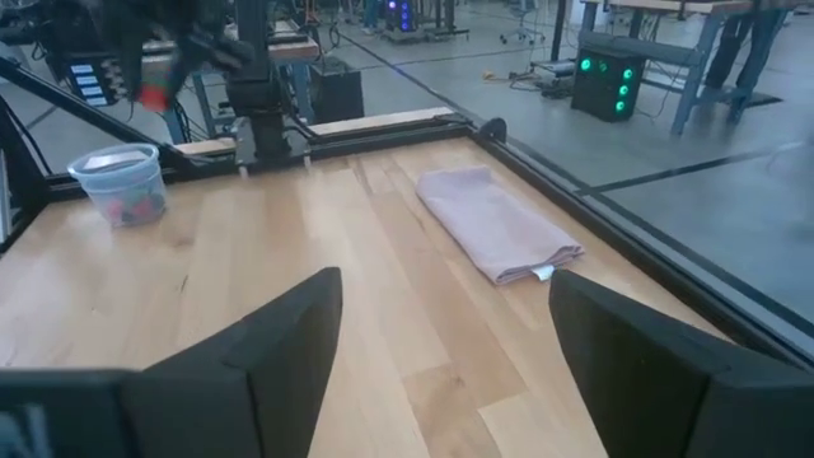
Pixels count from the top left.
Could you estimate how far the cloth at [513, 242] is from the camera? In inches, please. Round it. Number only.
19
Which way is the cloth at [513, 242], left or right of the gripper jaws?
right
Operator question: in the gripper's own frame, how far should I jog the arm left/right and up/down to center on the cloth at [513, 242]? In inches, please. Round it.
right 4 / down 5
